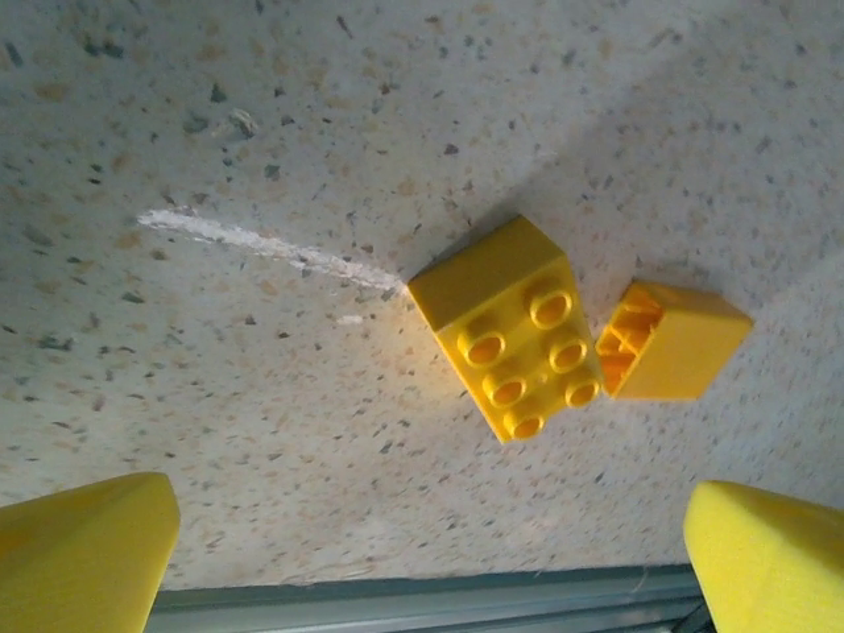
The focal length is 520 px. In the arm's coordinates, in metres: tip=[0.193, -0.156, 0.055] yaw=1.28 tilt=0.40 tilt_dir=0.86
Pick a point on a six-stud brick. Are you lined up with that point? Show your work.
Six-stud brick: pixel (508, 331)
Where the gripper would land: (363, 354)
Offset right in the image: about 0.028 m
Offset up in the image: about 0.014 m
Image right, in the arm's axes = (cos(yaw), sin(yaw)) = (cos(1.28), sin(1.28)) = (0.287, 0.958)
Image up, in the arm's axes = (-sin(yaw), cos(yaw)) = (-0.958, 0.287)
Move = offset right * image right + offset up * image up = 0.028 * (0.287, 0.958) + 0.014 * (-0.958, 0.287) = (-0.005, 0.031) m
New position = tip + move = (0.193, -0.156) + (-0.005, 0.031) = (0.188, -0.125) m
Length of the move = sqrt((-0.005)^2 + 0.031^2) = 0.031 m
Lined up (within 0.02 m)? 0.031 >= 0.02, so no
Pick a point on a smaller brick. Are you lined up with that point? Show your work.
Smaller brick: pixel (673, 340)
Where the gripper would land: (363, 354)
Offset right in the image: about 0.082 m
Offset up in the image: about -0.006 m, ignoring height (the point only appears above the landing spot because of the viewpoint)
Image right, in the arm's axes = (cos(yaw), sin(yaw)) = (cos(1.28), sin(1.28)) = (0.287, 0.958)
Image up, in the arm's axes = (-sin(yaw), cos(yaw)) = (-0.958, 0.287)
Move = offset right * image right + offset up * image up = 0.082 * (0.287, 0.958) + (-0.006) * (-0.958, 0.287) = (0.029, 0.077) m
New position = tip + move = (0.193, -0.156) + (0.029, 0.077) = (0.222, -0.079) m
Length of the move = sqrt(0.029^2 + 0.077^2) = 0.082 m
Lined up (within 0.02 m)? 0.082 >= 0.02, so no
